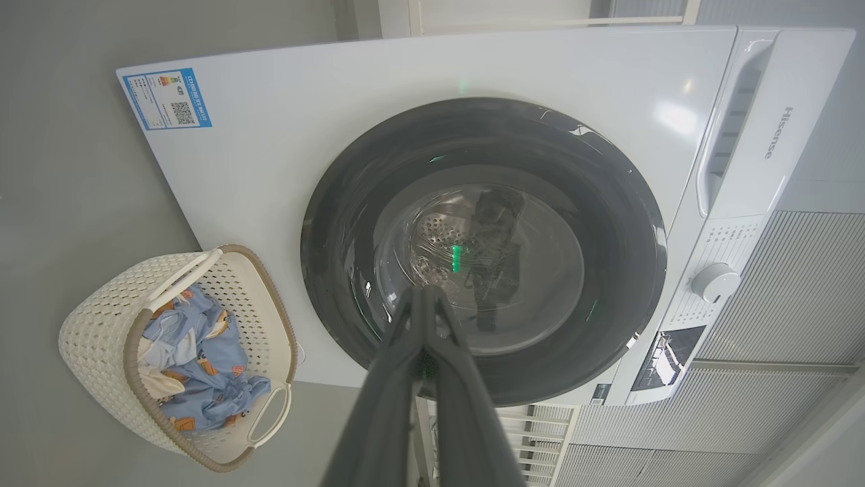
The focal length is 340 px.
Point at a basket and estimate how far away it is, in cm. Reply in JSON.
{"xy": [101, 304], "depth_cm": 34.5}
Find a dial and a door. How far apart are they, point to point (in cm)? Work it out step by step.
Dial: pixel (715, 282), depth ≈ 41.4 cm
Door: pixel (607, 222), depth ≈ 37.9 cm
Difference in the image plane ≈ 17.4 cm
Depth difference = 41.4 - 37.9 = 3.5 cm
Straight-line distance = √(difference in the image plane² + depth difference²) = √(17.4² + 3.5²) = 17.7 cm
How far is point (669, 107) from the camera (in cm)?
33.0
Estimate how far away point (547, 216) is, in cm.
43.4
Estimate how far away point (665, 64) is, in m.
0.311
